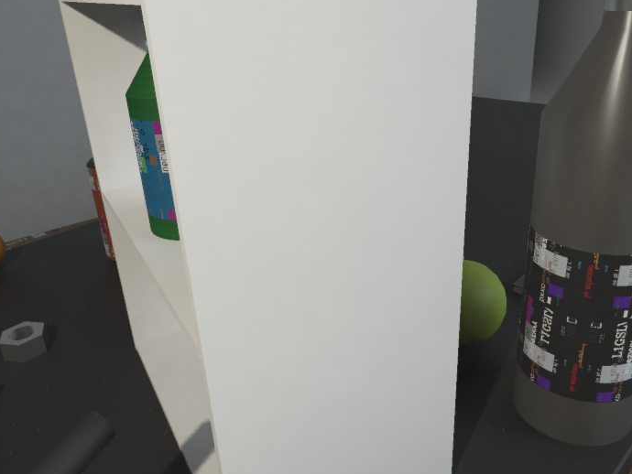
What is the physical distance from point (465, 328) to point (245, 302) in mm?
292

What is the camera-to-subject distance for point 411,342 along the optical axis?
0.328 m

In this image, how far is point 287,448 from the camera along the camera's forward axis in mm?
309

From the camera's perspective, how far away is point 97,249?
0.777 m

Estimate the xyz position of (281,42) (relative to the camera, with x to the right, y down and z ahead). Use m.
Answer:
(-0.014, -0.078, 0.228)

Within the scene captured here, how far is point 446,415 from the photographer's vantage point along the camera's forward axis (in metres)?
0.368

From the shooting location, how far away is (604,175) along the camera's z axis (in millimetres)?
338

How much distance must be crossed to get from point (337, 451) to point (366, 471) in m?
0.033

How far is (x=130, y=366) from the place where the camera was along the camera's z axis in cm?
53.5

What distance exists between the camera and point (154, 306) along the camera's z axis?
55.0cm

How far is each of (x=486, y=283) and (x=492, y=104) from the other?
1050 mm

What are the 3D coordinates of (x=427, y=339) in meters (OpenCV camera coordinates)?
(0.065, 0.060, 0.334)

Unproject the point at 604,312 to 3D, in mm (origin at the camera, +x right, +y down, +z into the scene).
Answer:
(187, 49, 372)

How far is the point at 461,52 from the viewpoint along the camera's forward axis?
0.897ft

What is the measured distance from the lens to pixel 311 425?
0.312 metres

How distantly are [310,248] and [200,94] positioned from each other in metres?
0.090

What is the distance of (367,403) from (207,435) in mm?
168

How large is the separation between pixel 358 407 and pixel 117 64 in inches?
12.94
